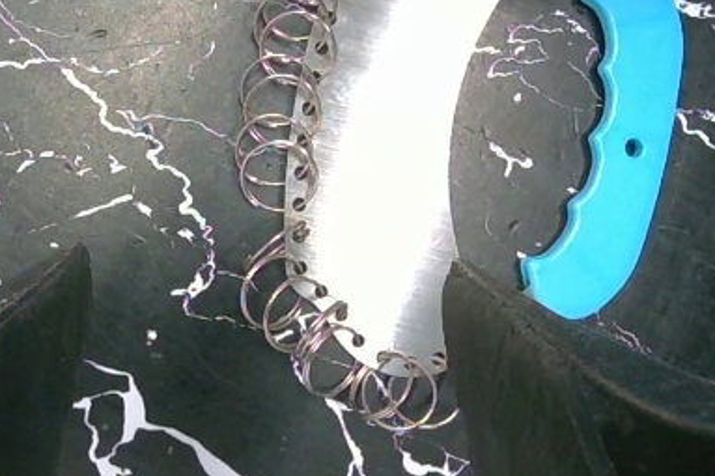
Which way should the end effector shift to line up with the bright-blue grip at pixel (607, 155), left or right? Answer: right
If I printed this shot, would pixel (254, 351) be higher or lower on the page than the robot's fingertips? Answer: lower
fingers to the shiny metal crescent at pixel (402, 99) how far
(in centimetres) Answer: 10.0 cm
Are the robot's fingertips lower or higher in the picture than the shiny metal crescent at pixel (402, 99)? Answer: lower
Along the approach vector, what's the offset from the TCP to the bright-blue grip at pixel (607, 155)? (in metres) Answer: 0.075 m
